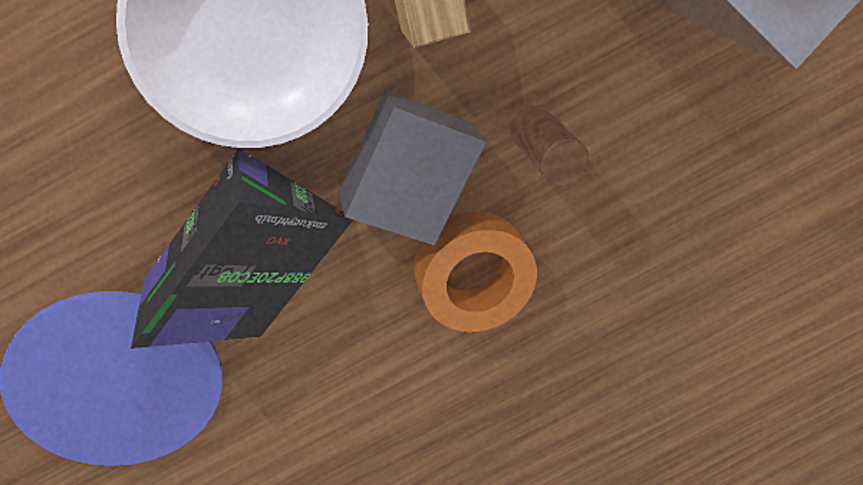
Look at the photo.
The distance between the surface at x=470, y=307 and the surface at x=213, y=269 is 0.126 metres.
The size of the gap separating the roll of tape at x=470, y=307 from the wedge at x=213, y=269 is 0.035 metres.
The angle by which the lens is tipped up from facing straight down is 31 deg.
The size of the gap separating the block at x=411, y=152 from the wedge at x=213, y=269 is 0.006 metres.
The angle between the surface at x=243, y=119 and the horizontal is 47 deg.
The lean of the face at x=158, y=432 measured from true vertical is 90 deg.
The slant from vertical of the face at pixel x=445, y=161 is 90 deg.
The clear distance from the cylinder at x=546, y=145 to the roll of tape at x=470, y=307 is 0.035 metres.
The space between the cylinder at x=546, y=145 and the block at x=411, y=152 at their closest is 0.018 metres.
